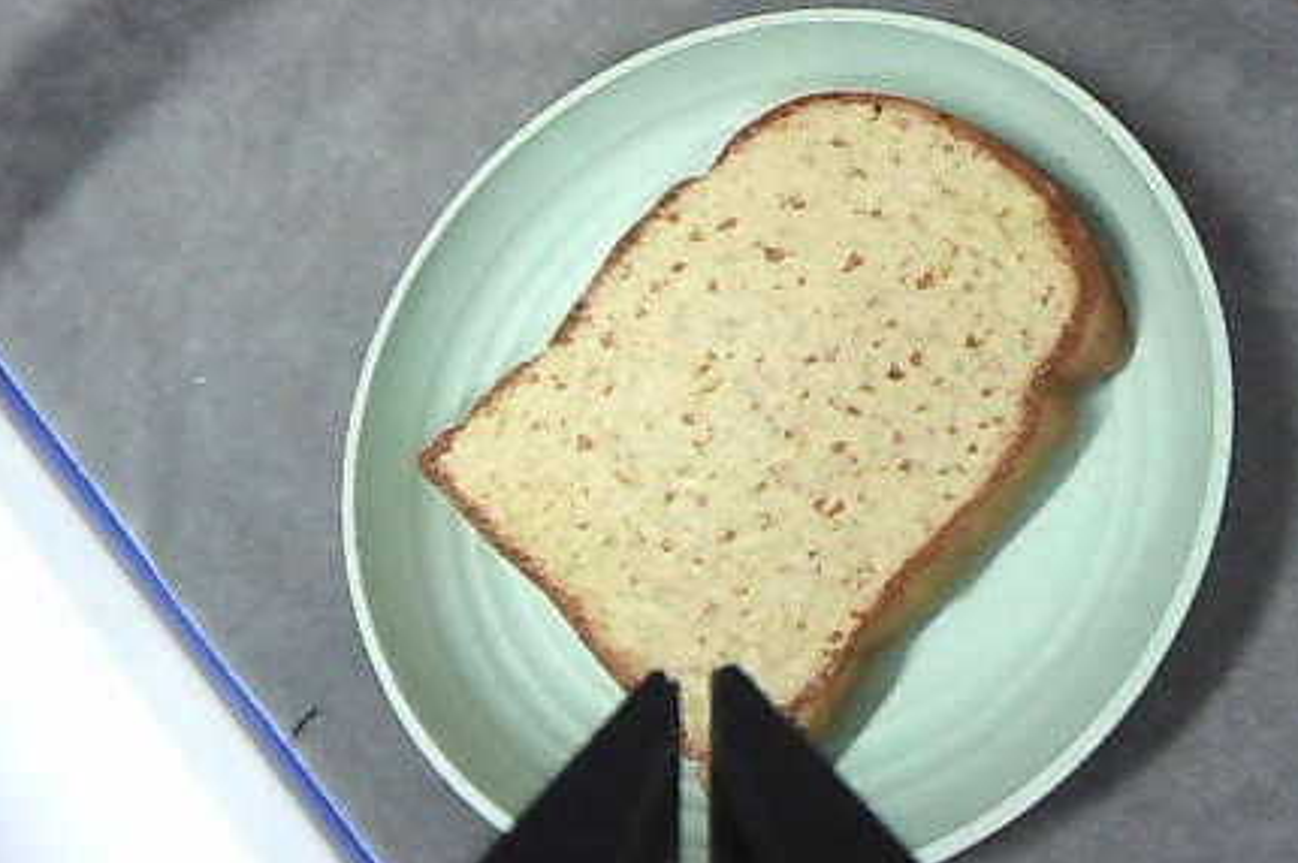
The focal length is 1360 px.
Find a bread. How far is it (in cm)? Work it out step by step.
Position in the image: (801, 393)
Edge pixels: (580, 633), (1024, 160)
Size in the image = sqrt((1024 - 580)**2 + (633 - 160)**2) = 649 px
Real size ~ 13.9 cm
Depth = focal length * real size / size in the image = 1360 * 13.9 / 649 = 29.1 cm
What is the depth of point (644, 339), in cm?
31.6
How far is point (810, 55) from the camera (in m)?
0.323
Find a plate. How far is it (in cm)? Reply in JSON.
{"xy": [982, 710], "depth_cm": 27.5}
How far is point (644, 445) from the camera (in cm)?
30.5
